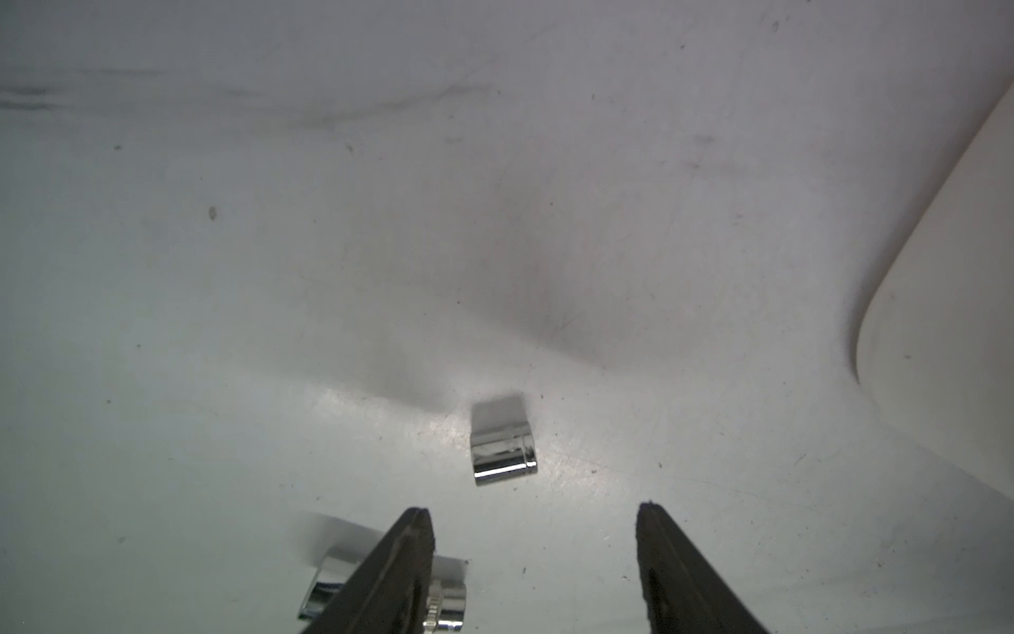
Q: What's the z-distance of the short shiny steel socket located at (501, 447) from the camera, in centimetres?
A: Around 12.2 cm
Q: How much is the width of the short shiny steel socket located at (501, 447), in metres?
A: Around 0.021 m
